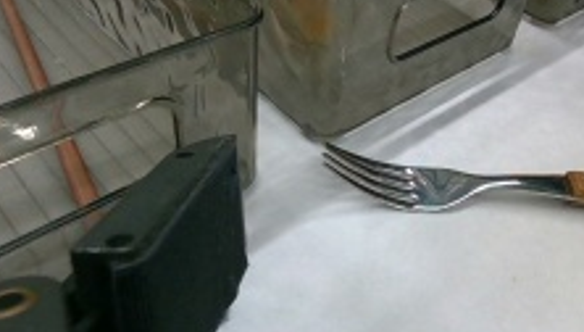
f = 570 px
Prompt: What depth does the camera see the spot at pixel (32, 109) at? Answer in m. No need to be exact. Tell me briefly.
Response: Roughly 0.15m from the viewpoint.

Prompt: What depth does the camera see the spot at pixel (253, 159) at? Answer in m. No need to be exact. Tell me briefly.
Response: Roughly 0.22m from the viewpoint.

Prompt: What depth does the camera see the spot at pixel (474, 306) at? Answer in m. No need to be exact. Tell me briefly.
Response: Roughly 0.20m from the viewpoint.

